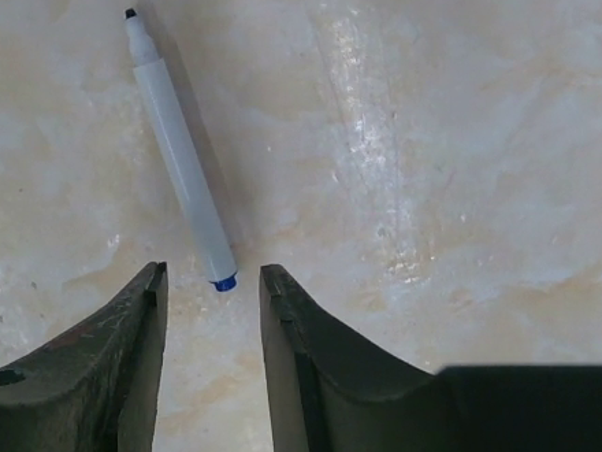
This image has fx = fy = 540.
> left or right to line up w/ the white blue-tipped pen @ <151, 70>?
left
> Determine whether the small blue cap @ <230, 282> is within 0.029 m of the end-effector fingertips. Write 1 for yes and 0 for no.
1
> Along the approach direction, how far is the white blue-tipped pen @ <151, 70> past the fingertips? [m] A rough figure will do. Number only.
0.04
